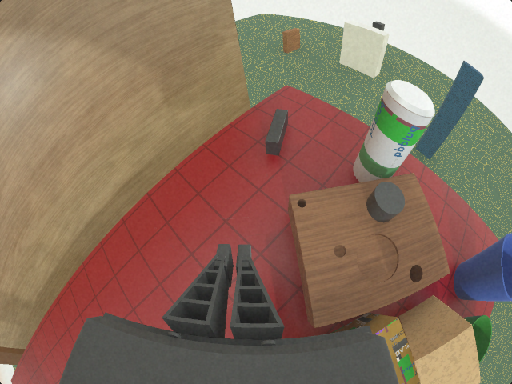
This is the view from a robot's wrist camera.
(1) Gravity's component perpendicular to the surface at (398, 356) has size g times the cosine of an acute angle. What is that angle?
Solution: 0°.
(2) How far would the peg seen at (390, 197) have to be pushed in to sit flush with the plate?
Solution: 0.9 inches.
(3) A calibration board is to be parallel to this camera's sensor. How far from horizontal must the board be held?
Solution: 29°.
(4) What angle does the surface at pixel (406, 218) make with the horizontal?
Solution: 0°.
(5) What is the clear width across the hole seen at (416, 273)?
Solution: 0.7 inches.
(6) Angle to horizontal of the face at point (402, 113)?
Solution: 90°.
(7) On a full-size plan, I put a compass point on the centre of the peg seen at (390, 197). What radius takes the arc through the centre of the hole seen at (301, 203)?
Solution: 3.3 inches.
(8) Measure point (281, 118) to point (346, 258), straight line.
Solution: 7.9 inches.
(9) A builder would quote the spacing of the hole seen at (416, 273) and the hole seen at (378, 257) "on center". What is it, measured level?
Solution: 1.9 inches.
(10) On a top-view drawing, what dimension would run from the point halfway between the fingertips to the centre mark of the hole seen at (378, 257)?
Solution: 4.7 inches.
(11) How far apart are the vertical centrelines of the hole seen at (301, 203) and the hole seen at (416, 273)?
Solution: 5.5 inches.
